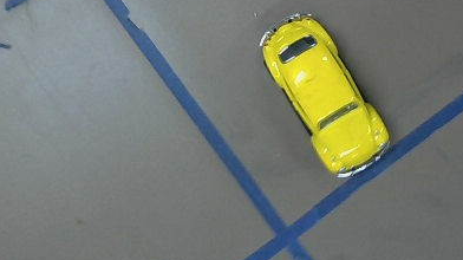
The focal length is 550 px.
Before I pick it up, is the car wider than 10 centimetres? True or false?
False
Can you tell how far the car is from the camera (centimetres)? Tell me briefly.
The distance between the lens and the car is 33.6 centimetres.
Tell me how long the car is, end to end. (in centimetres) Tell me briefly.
The longest measurement of the car is around 10.7 centimetres.
